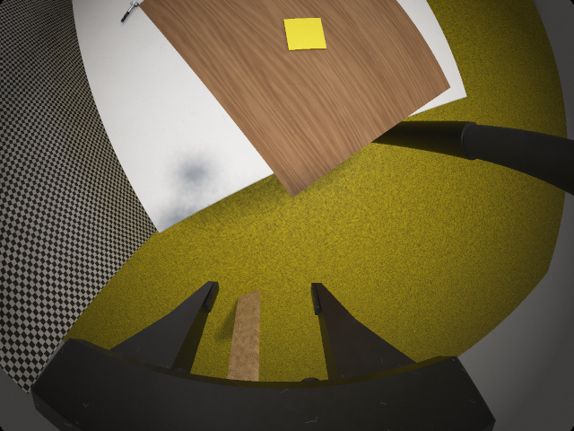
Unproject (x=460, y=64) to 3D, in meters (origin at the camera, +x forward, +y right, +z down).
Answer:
(1.050, 1.345, -1.171)

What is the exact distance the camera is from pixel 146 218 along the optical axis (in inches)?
19.71

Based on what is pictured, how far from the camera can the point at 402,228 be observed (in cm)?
148.4

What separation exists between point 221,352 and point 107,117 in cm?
219.1

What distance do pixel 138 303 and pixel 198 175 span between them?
6.210 ft

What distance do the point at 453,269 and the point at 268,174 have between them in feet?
7.295

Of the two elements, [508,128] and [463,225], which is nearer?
[508,128]

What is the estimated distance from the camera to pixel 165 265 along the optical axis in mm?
1446

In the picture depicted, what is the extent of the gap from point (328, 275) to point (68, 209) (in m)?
1.549

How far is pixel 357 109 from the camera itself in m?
0.345

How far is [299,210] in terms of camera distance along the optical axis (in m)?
1.375

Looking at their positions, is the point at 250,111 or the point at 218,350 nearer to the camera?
the point at 250,111

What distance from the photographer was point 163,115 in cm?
32.2

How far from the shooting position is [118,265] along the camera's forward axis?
0.350 metres

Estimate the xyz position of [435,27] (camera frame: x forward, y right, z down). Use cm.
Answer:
(27.8, 32.3, -40.9)

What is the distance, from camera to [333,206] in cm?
138.3
